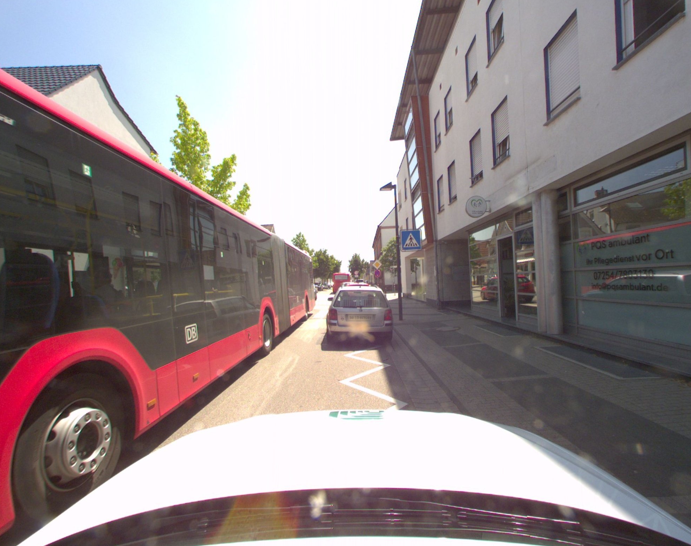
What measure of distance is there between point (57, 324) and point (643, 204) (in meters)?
11.1

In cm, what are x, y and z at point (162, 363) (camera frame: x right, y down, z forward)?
(-182, 90, 343)

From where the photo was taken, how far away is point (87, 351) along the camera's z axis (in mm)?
2510

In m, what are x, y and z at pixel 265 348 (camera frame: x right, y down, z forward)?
(-1.78, 1.68, 7.65)

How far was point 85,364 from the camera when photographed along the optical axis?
8.08 feet

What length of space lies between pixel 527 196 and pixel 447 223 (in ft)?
20.6

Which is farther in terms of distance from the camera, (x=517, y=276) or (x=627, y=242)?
(x=517, y=276)

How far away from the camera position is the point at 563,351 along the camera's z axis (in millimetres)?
6117

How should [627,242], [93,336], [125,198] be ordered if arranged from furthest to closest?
[627,242] > [125,198] > [93,336]

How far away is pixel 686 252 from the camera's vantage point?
449cm

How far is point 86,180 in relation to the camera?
2.88 meters

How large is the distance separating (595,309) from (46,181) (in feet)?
26.0

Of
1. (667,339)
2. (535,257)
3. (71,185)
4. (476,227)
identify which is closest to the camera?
(71,185)

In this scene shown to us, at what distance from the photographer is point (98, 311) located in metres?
2.80

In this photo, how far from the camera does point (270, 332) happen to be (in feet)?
27.0

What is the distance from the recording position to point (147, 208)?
3.82 m

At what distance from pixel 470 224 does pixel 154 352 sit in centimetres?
1034

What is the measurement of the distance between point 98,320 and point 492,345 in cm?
684

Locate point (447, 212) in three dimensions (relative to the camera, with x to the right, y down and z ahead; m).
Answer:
(4.18, -2.42, 13.90)

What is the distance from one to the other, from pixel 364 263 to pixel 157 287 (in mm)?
45302

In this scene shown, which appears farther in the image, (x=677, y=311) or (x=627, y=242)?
(x=627, y=242)

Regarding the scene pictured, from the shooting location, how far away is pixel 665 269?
478 centimetres

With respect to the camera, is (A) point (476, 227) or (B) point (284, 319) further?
(A) point (476, 227)
